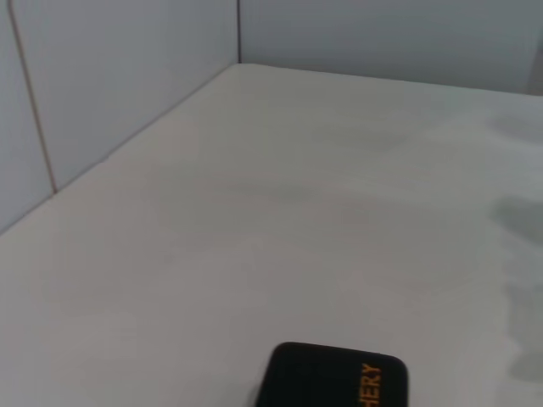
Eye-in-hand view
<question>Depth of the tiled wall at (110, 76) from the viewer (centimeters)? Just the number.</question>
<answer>43.2</answer>
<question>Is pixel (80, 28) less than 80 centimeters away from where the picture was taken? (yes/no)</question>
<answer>yes</answer>
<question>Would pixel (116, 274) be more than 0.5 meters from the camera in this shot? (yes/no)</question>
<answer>no</answer>
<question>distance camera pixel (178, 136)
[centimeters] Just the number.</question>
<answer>48.1</answer>
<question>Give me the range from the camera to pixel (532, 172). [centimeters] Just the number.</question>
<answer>42.9</answer>
